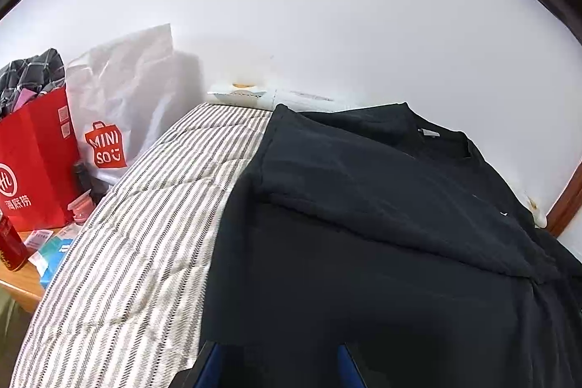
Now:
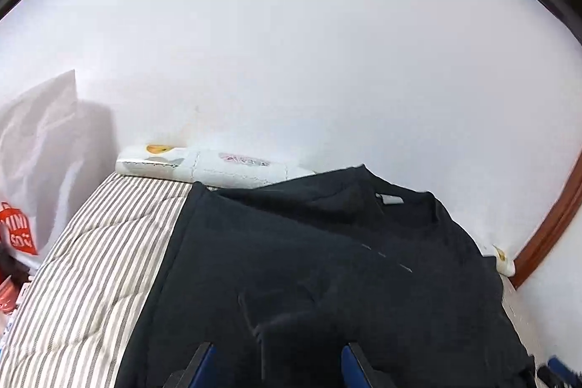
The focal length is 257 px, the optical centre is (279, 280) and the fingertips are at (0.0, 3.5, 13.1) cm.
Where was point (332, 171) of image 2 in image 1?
[382, 106]
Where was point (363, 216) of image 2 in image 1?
[406, 141]
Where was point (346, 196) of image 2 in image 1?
[394, 123]
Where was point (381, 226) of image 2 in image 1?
[423, 150]
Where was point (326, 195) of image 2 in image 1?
[379, 121]
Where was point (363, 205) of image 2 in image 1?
[408, 130]
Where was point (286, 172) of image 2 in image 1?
[346, 106]
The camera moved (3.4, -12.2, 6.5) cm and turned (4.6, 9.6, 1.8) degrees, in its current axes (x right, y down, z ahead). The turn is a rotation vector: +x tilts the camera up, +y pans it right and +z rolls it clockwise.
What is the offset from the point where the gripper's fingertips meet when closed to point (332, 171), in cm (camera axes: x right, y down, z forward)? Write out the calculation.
In image 1: (382, 106)
Lens distortion: too large to triangulate
Estimated depth ~ 30.8 cm
Right of the camera ~ 6.9 cm
Down from the camera ~ -14.1 cm
From the fingertips = (right, down, depth) - fingertips = (6.9, -14.1, 30.8) - (0.0, 3.5, 13.1) = (6.9, -17.6, 17.7) cm
Between the fingers? no
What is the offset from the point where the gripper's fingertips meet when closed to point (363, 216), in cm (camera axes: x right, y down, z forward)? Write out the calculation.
In image 1: (406, 141)
Lens distortion: too large to triangulate
Estimated depth ~ 32.0 cm
Right of the camera ~ 11.1 cm
Down from the camera ~ -8.4 cm
From the fingertips = (right, down, depth) - fingertips = (11.1, -8.4, 32.0) - (0.0, 3.5, 13.1) = (11.1, -11.9, 18.9) cm
Between the fingers? no
